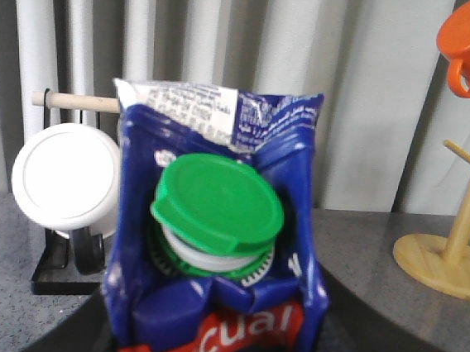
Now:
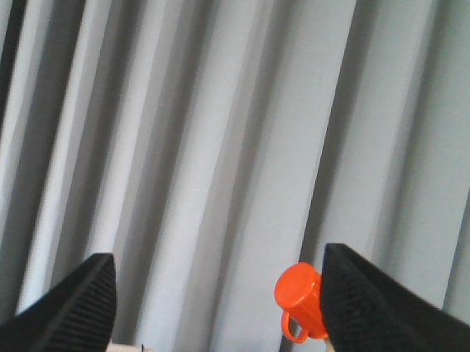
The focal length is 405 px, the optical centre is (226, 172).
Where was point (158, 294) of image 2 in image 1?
[274, 76]
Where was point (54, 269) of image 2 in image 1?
[156, 53]
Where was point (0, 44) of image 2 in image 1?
out of view
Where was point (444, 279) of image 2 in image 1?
out of view
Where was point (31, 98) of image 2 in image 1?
out of view
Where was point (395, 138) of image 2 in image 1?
out of view
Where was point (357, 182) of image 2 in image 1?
out of view
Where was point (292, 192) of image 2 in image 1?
out of view
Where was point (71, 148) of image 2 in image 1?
out of view
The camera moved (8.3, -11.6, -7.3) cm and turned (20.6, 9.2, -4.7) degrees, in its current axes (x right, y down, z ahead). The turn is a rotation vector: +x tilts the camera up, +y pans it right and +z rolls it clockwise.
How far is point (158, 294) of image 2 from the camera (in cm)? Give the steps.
Match in image 1: (274, 76)
Lens distortion: small
With the camera's turn undone = (274, 76) rotated by (-20.6, -9.2, 4.7) degrees = (209, 225)
Parallax in y = 225 - 294 = -69 px
Pixels from centre = 225 - 172 = 53 px
Depth = (focal length × move down - pixels from centre × move ahead) / parallax = (405 × (-11.6) - 53 × (-7.3)) / (-69) = (-4698 - (-386.9)) / (-69) = -4311.1 / (-69) = 62.5 cm
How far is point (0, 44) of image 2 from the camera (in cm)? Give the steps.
Match in image 1: out of view, so can't triangulate
Depth ≈ 55.8 cm
